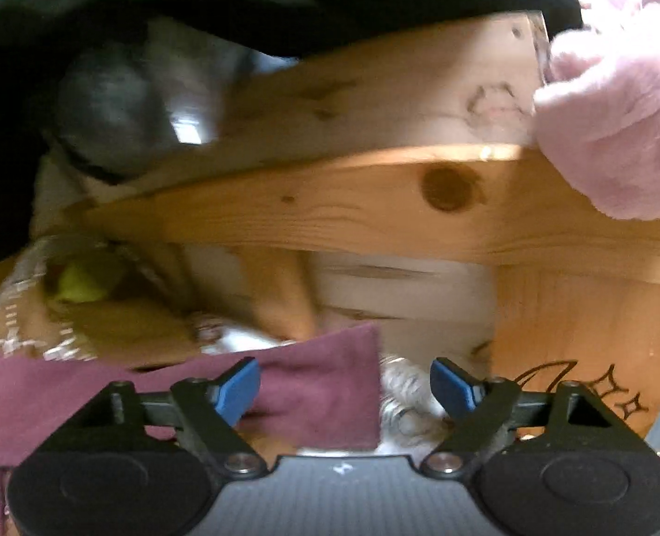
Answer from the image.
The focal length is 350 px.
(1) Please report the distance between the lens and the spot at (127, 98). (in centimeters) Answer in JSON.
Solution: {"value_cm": 17.7}
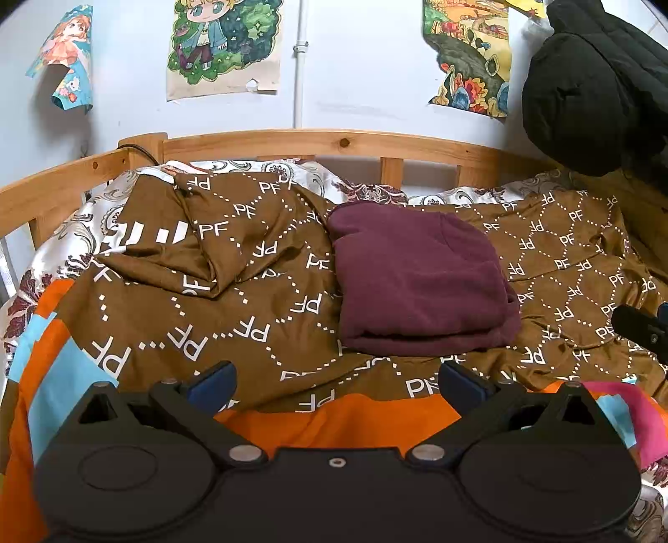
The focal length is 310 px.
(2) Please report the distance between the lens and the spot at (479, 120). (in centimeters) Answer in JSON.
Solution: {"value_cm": 65.6}
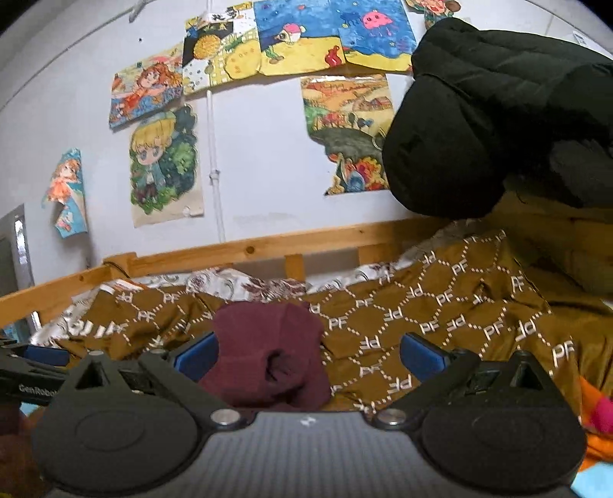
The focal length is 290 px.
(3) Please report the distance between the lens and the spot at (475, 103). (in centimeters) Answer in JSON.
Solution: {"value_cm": 36.6}
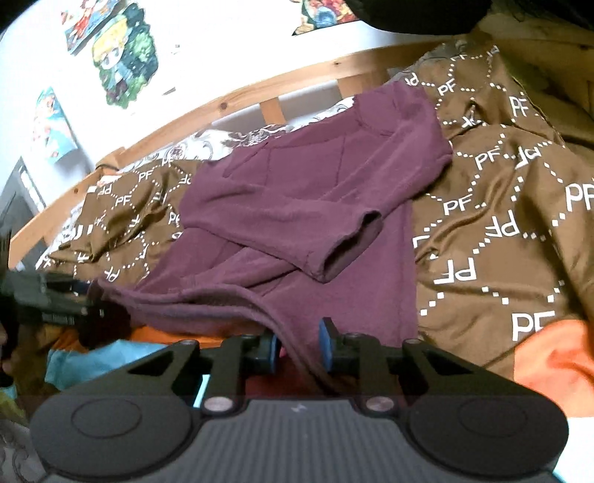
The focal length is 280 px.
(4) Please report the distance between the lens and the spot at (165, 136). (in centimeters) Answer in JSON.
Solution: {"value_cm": 63.6}
